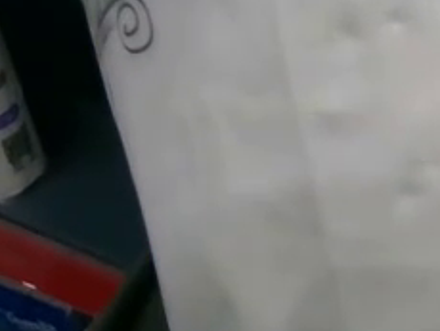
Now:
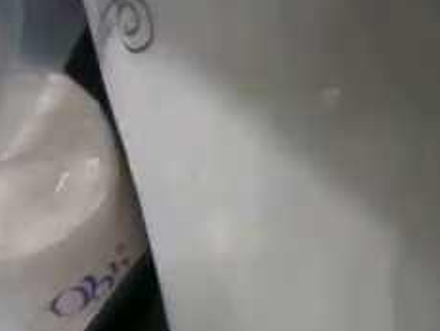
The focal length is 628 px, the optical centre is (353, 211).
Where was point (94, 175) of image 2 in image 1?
out of view
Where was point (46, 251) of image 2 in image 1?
out of view
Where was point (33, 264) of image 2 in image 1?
out of view
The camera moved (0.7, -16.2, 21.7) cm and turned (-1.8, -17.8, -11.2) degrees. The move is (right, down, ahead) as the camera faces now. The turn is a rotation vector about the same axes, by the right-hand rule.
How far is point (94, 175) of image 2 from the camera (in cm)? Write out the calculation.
Same point in image 1: out of view, so can't triangulate
Depth ≈ 18.3 cm
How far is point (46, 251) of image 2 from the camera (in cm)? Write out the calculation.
Same point in image 1: out of view, so can't triangulate
Depth ≈ 17.5 cm
